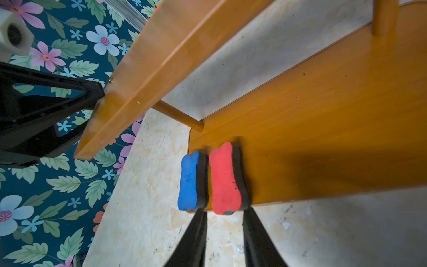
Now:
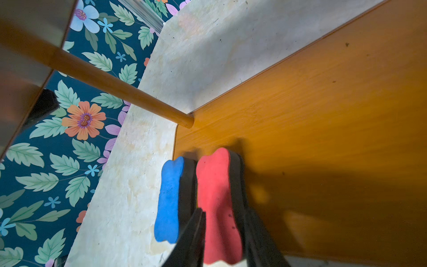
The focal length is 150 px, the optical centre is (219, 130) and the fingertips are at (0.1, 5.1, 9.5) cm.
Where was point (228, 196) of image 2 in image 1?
[232, 171]
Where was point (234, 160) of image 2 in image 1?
[235, 149]
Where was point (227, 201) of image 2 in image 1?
[231, 174]
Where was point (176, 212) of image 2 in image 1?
[195, 187]
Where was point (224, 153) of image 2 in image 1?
[229, 145]
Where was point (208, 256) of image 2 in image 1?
[218, 209]
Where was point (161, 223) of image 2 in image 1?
[183, 197]
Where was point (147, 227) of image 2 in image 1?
[167, 210]
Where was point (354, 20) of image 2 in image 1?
[310, 57]
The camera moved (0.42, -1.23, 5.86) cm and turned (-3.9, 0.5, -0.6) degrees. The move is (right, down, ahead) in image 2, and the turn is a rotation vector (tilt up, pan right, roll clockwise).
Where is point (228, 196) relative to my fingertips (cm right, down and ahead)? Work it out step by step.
Same point in image 1: (232, 171)
Lens distortion: small
Corrected for the turn = (232, 171) rotated by (3.9, -0.5, 0.6) degrees = (230, 160)
Parallax in y = 160 - 196 = -36 px
Pixels from centre = 160 - 130 = 30 px
Depth = (focal length * move down - pixels from centre * move ahead) / parallax = (150 * (-1.23) - 30 * 5.86) / (-36) = (-184.5 - 175.8) / (-36) = -360.3 / (-36) = 10.0 cm
Right of the camera ~ 0.6 cm
Down from the camera ~ 4.1 cm
Offset = (right, down, depth) - fingertips = (0.6, 4.1, 10.0) - (0.1, 5.1, 9.5) = (0.5, -1.0, 0.5) cm
Between the fingers? maybe
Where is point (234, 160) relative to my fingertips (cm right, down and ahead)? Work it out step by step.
Same point in image 1: (235, 149)
Lens distortion: small
Corrected for the turn = (235, 149) rotated by (3.9, -0.5, 0.6) degrees = (233, 139)
Parallax in y = 139 - 160 = -21 px
Pixels from centre = 139 - 130 = 9 px
Depth = (focal length * move down - pixels from centre * move ahead) / parallax = (150 * (-1.23) - 9 * 5.86) / (-21) = (-184.5 - 52.74) / (-21) = -237.24 / (-21) = 11.3 cm
Right of the camera ~ 1.1 cm
Down from the camera ~ 2.1 cm
Offset = (right, down, depth) - fingertips = (1.1, 2.1, 11.3) - (0.1, 5.1, 9.5) = (1.0, -3.0, 1.8) cm
Between the fingers? no
